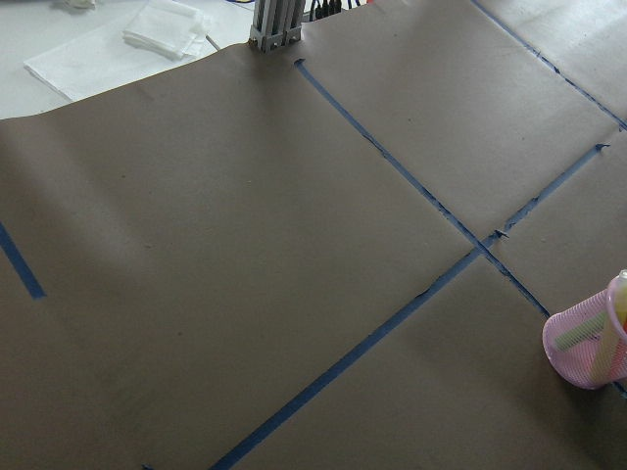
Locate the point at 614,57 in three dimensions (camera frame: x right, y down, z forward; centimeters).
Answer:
(54.0, -32.4, 81.3)

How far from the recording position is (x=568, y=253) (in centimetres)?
55.2

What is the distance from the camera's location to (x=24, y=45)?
66.3 cm

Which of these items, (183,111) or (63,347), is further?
(183,111)

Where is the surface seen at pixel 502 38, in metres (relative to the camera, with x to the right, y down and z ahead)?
(0.315, -0.333, 0.761)

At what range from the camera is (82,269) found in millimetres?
414

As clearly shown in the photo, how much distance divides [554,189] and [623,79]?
1.145 ft

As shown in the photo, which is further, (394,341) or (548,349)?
(548,349)

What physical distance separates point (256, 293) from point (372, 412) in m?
0.152

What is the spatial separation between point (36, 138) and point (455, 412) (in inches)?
19.58

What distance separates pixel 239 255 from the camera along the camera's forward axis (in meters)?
0.455

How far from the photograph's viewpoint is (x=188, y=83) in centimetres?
55.5

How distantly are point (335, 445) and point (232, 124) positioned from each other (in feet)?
1.190

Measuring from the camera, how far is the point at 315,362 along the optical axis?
1.369 feet

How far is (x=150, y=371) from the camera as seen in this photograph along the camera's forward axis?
38.3cm

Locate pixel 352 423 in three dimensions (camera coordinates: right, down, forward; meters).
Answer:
(0.033, 0.162, 0.397)

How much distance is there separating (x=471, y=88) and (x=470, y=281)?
12.84 inches

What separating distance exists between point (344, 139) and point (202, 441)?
371 mm

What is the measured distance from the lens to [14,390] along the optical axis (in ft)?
1.164

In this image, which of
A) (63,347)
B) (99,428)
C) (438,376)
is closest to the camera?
(99,428)

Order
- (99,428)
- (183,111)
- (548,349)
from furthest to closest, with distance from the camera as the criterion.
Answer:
(183,111) → (548,349) → (99,428)

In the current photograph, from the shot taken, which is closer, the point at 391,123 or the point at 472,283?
the point at 472,283

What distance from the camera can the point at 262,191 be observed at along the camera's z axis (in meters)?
0.500
